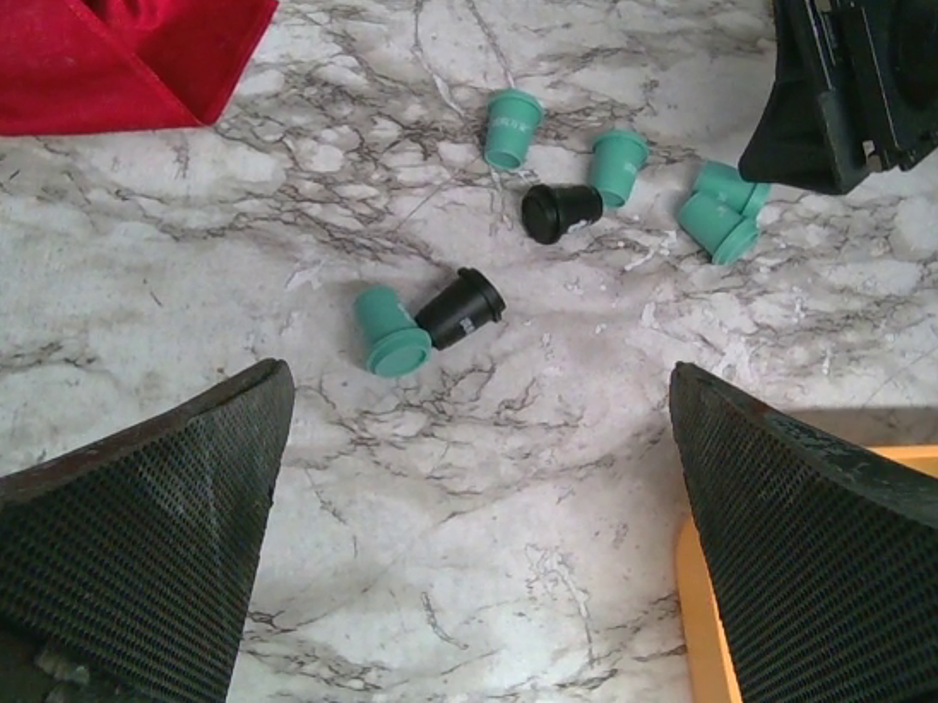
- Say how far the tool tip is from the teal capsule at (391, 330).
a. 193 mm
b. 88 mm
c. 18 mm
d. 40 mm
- a
